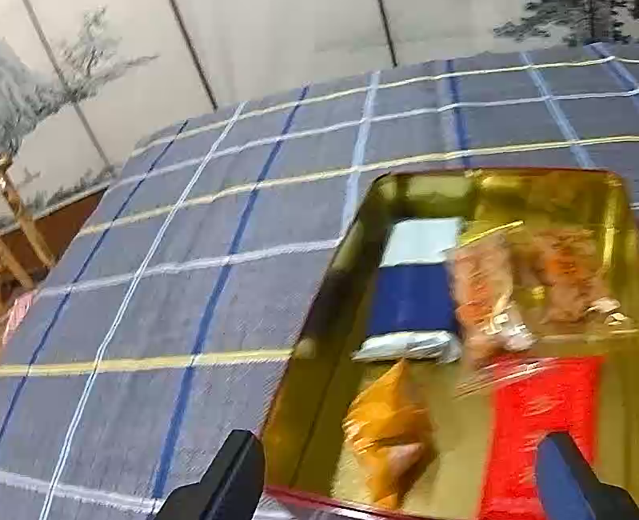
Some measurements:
The surface at (266, 93) is at a depth of 1.265 m.
Straight-line distance, the surface at (536, 128) to the surface at (424, 437): 0.345 m.
The surface at (403, 420) lies at roughly 0.216 m from the camera.
The surface at (289, 17) is at a depth of 1.115 m.
